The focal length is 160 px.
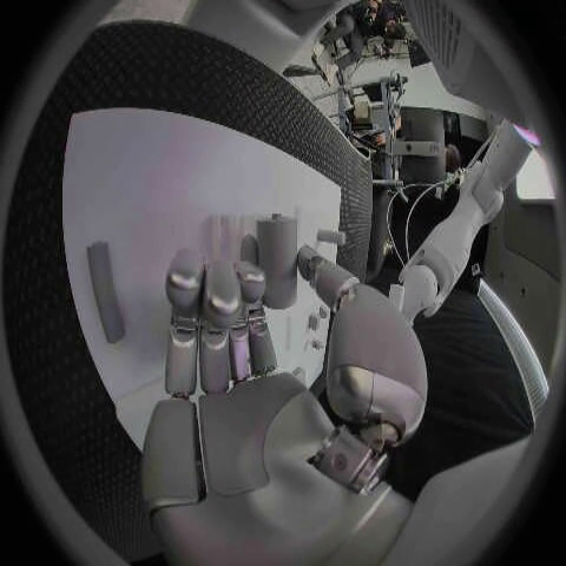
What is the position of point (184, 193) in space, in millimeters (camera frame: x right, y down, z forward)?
(-69, -52, 98)

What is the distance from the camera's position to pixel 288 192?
17.6 cm

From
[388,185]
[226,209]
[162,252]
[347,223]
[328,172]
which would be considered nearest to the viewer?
[162,252]

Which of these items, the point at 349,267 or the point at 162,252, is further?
the point at 349,267

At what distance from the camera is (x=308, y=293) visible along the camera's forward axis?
0.816 feet

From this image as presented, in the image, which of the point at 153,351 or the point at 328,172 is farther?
the point at 328,172

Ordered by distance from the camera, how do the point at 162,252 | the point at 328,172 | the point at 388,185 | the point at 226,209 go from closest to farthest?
the point at 162,252 < the point at 226,209 < the point at 328,172 < the point at 388,185

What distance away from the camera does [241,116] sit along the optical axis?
118 millimetres

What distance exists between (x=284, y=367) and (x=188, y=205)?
223mm

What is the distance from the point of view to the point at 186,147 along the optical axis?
90 millimetres

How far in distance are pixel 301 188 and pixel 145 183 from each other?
0.17 meters

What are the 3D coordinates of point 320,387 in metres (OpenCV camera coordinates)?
(0.120, 0.245, 0.413)

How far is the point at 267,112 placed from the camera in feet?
0.45

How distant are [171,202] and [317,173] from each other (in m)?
0.20

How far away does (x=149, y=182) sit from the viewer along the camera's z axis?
0.254 feet

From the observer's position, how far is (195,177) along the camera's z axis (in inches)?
3.96

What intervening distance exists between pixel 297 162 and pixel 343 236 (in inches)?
3.95

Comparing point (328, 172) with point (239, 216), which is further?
point (328, 172)

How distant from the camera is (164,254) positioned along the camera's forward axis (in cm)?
9.6

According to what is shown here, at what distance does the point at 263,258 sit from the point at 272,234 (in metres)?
0.02

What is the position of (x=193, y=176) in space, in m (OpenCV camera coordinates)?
(-0.064, -0.064, 0.100)

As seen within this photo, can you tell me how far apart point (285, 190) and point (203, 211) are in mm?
99

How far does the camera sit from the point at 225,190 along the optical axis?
122 mm
